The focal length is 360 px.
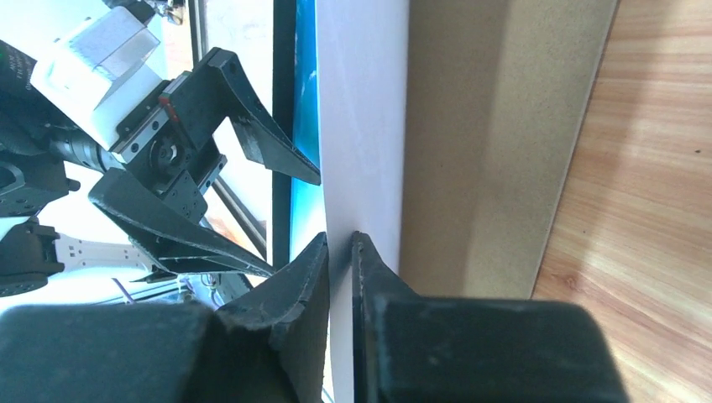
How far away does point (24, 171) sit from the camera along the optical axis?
0.829ft

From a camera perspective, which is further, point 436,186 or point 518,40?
point 436,186

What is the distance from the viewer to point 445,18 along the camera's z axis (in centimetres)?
18.2

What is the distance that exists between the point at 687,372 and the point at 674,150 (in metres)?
0.079

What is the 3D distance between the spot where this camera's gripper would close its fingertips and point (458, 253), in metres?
0.085

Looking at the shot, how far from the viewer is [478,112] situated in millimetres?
176

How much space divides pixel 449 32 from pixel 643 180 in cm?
10.9

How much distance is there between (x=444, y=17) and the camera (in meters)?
0.182

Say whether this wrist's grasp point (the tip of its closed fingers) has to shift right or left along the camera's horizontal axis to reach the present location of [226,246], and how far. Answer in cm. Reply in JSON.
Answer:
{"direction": "left", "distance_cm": 7.7}

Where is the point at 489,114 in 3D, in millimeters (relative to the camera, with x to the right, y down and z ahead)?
(66, -40, 171)

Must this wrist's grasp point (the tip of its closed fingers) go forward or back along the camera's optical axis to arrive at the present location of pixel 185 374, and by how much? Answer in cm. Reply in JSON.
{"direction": "back", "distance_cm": 11.4}

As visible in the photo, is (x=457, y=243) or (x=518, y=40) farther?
(x=457, y=243)

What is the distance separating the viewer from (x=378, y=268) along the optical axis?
102mm

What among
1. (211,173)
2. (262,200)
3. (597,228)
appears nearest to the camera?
(597,228)

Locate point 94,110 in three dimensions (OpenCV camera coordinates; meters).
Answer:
(-0.139, -0.048, 0.193)

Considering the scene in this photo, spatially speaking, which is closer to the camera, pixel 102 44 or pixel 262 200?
pixel 102 44

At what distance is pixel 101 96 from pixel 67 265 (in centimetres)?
44.3

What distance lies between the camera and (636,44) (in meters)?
0.122

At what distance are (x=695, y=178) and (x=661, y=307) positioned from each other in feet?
0.158

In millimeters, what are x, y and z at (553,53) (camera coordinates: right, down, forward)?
(80, -58, 143)

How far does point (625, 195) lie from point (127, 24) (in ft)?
0.781

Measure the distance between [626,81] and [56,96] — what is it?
255 mm

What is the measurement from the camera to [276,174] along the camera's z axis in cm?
36.8

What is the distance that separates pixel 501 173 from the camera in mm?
171

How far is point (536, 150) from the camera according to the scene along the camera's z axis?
0.156 m

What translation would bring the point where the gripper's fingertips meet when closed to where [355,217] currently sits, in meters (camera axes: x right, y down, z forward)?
(0.007, -0.010, 0.007)

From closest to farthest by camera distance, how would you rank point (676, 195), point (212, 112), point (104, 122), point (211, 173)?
point (676, 195), point (104, 122), point (212, 112), point (211, 173)
